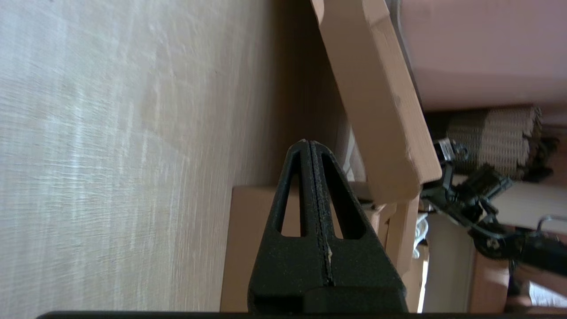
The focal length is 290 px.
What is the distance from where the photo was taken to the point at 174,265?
0.648 feet

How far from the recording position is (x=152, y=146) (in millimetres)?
176

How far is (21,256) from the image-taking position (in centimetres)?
12.2

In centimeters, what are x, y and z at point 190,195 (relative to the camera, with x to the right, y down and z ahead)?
(-6.6, 2.3, 20.8)

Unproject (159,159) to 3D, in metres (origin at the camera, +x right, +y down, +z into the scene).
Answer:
(-0.078, -0.002, 0.182)

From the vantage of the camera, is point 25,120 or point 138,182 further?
point 138,182

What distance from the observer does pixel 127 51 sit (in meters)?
0.16

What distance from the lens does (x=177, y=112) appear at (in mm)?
193

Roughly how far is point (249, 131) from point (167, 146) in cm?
9.2

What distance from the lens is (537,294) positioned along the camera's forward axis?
1425 mm

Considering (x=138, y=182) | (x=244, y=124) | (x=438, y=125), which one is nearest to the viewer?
(x=138, y=182)

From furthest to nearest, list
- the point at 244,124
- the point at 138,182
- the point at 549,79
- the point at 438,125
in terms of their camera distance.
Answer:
the point at 438,125, the point at 549,79, the point at 244,124, the point at 138,182

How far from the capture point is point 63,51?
131 millimetres

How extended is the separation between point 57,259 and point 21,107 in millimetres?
70

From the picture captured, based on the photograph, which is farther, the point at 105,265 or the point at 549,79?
the point at 549,79

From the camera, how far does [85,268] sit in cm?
14.5

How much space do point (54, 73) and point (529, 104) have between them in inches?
54.34

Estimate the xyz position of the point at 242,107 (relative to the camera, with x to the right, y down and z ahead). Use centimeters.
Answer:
(-3.6, -4.9, 25.4)

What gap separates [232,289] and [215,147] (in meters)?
0.12

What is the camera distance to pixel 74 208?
0.456ft

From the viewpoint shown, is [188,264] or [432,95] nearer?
[188,264]

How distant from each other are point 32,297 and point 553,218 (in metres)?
1.29

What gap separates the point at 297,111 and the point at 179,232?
21.3 centimetres
